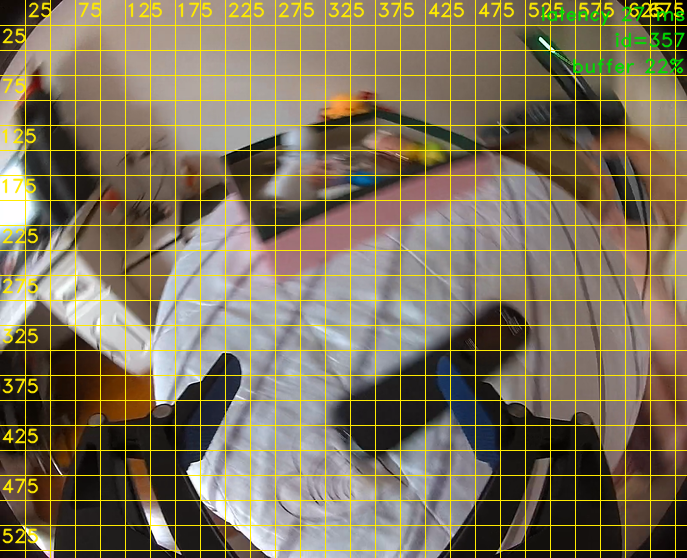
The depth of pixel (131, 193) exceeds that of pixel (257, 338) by 720 mm.
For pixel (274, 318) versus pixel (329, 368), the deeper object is pixel (274, 318).
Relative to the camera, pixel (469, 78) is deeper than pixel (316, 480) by 1239 mm.
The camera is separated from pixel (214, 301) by 226 mm.
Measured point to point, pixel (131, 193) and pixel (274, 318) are 1241 mm apart.
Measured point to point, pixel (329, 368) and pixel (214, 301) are 127 mm apart.
